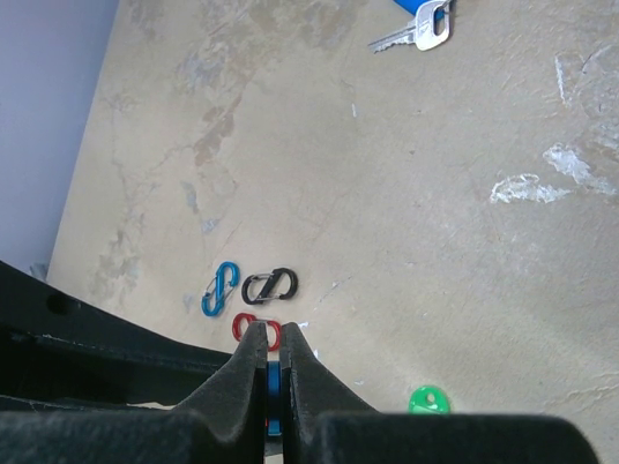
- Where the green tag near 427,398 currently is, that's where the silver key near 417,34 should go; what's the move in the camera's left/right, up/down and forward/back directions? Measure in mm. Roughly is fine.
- right 1 mm, down 200 mm, back 12 mm
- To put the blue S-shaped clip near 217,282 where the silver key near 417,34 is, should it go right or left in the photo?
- right
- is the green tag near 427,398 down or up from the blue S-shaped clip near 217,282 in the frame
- down
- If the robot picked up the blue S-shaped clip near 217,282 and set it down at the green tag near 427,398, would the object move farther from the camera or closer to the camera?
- closer
